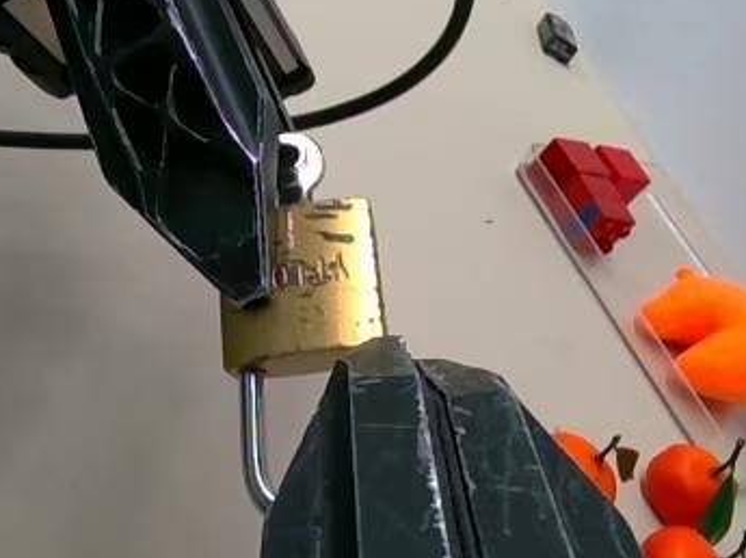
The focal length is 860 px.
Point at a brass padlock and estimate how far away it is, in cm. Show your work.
Position in the image: (323, 310)
Endpoints: (290, 205), (307, 373)
Apparent size = √((307 − 290)² + (373 − 205)²) = 169 px
Actual size ≈ 2.7 cm
Depth = focal length × actual size ÷ apparent size = 860 × 2.7 ÷ 169 = 13.7 cm
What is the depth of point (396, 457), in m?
0.070
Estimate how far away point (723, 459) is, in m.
0.483
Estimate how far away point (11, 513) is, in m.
0.246
